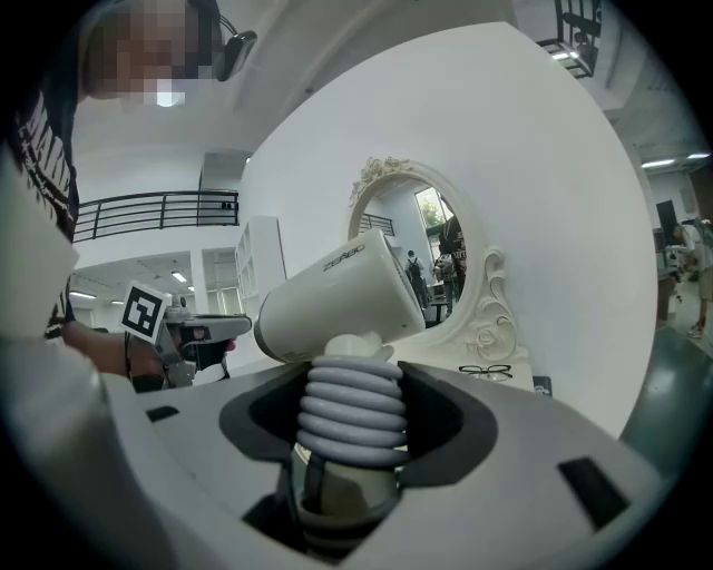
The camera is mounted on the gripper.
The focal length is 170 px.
Operator: Less than 4.6 cm between the lens and the hair dryer?
Robot: no
Operator: Is the distance from the camera to the spot at pixel x=256, y=263 smaller than the distance from the camera to the spot at pixel x=306, y=402?
Robot: no
